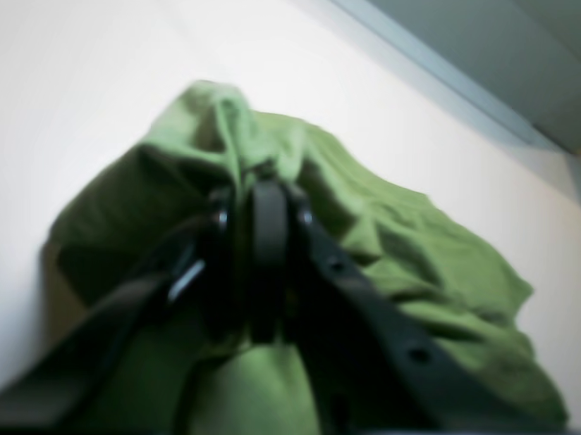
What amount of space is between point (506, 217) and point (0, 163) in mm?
487

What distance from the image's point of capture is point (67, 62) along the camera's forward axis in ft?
0.838

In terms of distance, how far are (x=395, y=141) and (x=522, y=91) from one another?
31.7 cm

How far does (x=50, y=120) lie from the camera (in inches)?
9.00

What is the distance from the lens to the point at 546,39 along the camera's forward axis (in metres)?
0.554

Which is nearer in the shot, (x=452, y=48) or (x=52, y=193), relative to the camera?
(x=52, y=193)

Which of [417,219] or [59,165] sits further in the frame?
[417,219]

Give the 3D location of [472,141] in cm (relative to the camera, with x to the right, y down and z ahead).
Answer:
(22.6, -9.4, 51.1)

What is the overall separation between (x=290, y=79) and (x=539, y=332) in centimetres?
34.6

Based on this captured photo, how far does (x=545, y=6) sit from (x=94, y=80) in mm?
556

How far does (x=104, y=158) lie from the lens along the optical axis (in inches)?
9.33

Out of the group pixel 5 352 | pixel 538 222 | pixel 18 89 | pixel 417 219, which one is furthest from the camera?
pixel 538 222

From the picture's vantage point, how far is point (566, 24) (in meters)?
0.538

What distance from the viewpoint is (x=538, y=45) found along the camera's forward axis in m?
0.561

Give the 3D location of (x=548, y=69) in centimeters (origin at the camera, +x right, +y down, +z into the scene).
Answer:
(35.8, -20.7, 58.2)

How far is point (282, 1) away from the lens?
1.446 ft

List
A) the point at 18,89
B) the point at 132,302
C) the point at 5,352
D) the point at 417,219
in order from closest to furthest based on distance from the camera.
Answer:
the point at 132,302
the point at 5,352
the point at 18,89
the point at 417,219

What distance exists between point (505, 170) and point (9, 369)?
55.3cm

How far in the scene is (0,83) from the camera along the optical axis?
0.222m

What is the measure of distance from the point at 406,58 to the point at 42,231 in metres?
0.491

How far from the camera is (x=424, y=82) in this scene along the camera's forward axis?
0.523 meters

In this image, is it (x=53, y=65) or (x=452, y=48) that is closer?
(x=53, y=65)

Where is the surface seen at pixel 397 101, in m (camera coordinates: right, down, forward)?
(0.121, -0.133, 0.463)
